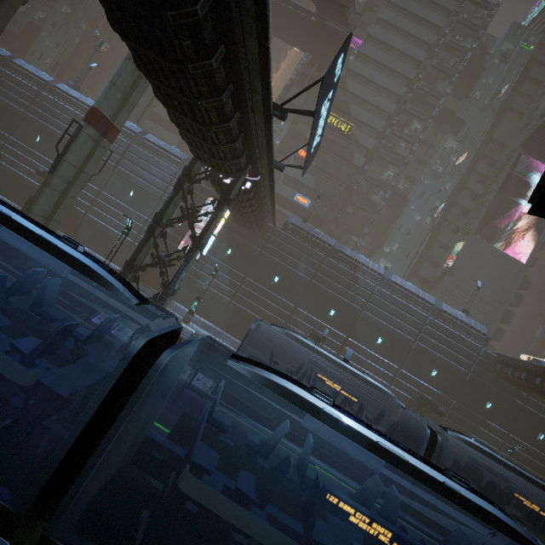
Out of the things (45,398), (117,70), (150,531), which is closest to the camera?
(150,531)

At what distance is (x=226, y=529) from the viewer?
5207 millimetres

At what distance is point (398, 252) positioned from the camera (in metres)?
40.4

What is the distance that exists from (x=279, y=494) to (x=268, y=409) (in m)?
6.88

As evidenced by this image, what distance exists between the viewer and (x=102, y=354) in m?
13.0

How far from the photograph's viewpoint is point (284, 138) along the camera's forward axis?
41.5 m

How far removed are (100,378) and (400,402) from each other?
10.8 metres

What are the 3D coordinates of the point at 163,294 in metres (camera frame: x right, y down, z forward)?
(-5.83, 1.16, 14.51)

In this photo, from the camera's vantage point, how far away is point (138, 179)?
2894 centimetres

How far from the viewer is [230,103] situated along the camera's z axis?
30.2 ft

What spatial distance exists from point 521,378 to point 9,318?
3351cm

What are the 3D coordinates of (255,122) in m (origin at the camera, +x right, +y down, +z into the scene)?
(-0.71, -6.43, 11.66)

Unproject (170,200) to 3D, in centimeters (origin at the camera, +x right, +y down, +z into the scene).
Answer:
(-561, -397, 1502)

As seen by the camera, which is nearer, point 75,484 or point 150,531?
point 75,484

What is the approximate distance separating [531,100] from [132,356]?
214 ft

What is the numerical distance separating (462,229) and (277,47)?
159 feet

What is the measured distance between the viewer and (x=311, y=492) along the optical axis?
14.5 ft

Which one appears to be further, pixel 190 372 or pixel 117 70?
pixel 117 70

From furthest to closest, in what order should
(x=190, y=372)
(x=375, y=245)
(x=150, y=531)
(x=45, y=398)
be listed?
(x=375, y=245), (x=190, y=372), (x=45, y=398), (x=150, y=531)

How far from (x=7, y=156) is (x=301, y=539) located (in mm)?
41910

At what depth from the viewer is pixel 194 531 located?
5.53 metres

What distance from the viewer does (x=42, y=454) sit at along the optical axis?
529 centimetres

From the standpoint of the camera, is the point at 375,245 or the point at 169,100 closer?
the point at 169,100
